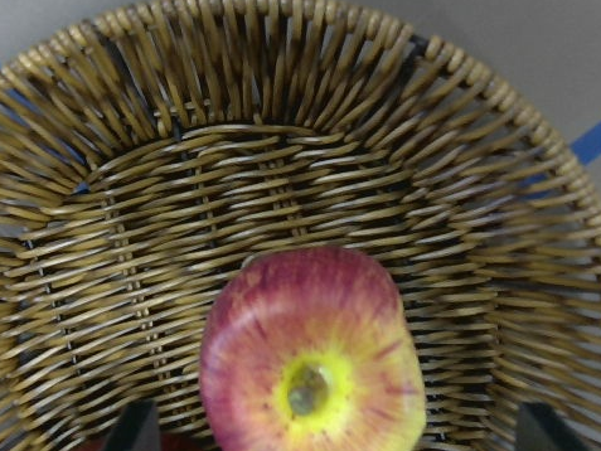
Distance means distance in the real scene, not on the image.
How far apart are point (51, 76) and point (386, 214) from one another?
0.417ft

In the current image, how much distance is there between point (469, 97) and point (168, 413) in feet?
0.55

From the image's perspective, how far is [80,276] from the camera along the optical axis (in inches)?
8.99

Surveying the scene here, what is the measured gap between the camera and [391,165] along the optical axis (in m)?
0.22

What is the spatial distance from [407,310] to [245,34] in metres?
0.12

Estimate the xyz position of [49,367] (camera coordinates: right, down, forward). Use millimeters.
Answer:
(-103, 58, 237)

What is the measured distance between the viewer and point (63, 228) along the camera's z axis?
8.78 inches

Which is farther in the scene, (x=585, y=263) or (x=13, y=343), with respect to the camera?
(x=13, y=343)

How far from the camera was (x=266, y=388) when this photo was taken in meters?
0.18

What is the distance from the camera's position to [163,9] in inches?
6.95

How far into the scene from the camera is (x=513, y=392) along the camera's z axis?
242mm

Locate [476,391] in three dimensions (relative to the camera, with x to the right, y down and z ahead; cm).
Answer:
(7.3, 6.9, 24.5)

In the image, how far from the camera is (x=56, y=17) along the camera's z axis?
0.690ft

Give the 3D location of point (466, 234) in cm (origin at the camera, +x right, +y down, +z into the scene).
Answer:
(6.4, 0.4, 22.7)

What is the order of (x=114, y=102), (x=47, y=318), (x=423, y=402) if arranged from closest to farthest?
(x=423, y=402) → (x=114, y=102) → (x=47, y=318)

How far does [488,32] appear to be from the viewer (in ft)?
0.71

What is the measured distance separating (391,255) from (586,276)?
0.07 m

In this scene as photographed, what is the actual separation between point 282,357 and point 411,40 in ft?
0.34

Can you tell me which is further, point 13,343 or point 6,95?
point 13,343

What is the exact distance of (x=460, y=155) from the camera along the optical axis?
0.21m

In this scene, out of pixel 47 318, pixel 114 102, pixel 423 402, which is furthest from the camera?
pixel 47 318

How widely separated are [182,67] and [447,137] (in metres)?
0.09

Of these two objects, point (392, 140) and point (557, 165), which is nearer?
point (557, 165)
